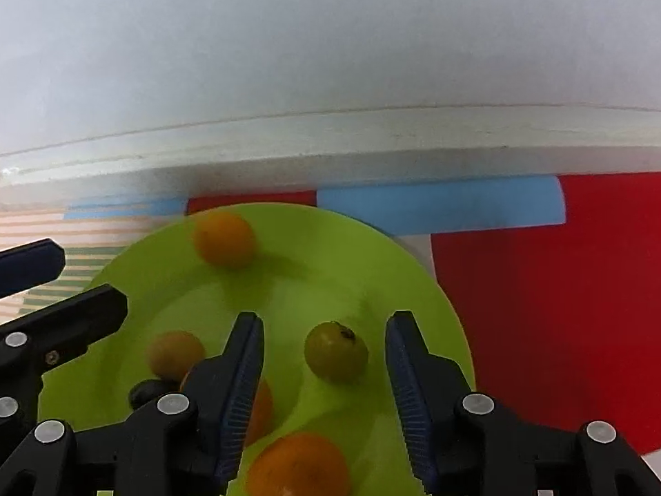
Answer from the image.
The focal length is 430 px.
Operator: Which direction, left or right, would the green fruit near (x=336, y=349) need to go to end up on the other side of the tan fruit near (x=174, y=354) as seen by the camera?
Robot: Left
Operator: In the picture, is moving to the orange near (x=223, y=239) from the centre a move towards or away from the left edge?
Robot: Towards
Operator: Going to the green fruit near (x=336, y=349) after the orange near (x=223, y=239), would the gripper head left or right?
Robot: Right
